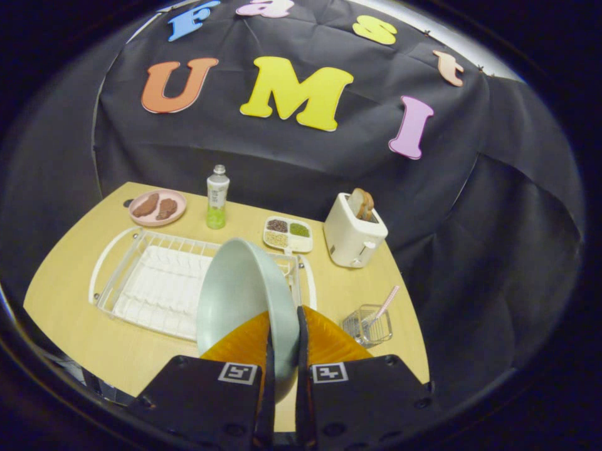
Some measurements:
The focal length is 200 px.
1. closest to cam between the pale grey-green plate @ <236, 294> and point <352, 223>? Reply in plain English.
Of the pale grey-green plate @ <236, 294> and point <352, 223>, the camera is closer to the pale grey-green plate @ <236, 294>.
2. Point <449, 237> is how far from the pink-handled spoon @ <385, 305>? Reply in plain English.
A straight line from the pink-handled spoon @ <385, 305> to point <449, 237> would be 70.9 cm long.
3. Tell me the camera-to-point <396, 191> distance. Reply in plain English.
The estimated depth of point <396, 191> from the camera is 78.4 cm.
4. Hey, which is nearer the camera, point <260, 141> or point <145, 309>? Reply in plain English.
In the comparison between point <260, 141> and point <145, 309>, the closer to the camera is point <145, 309>.
